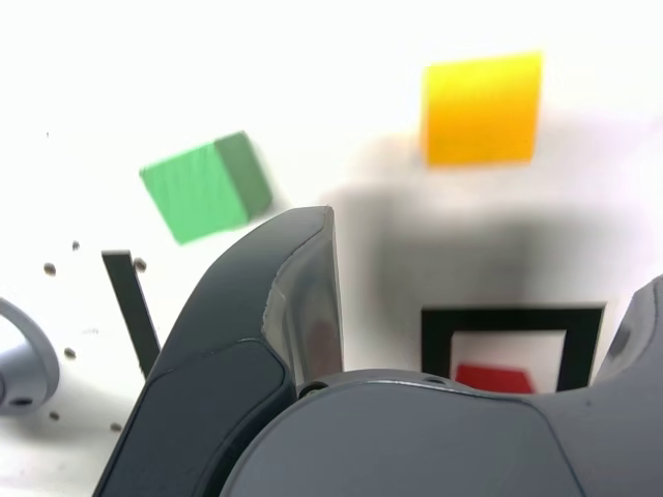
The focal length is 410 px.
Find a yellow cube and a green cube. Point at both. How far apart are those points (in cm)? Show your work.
Yellow cube: pixel (480, 103), depth ~ 14.6 cm
Green cube: pixel (208, 191), depth ~ 17.8 cm
Offset across the image ~ 11.1 cm
Depth offset = 17.8 - 14.6 = 3.2 cm
Straight-line distance = sqrt(offset across the image**2 + depth offset**2) = sqrt(11.1**2 + 3.2**2) = 11.6 cm
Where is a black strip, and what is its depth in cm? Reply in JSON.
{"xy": [118, 263], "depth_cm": 24.8}
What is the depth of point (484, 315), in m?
0.228
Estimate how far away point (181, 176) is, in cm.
17.7
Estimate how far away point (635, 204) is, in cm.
19.4
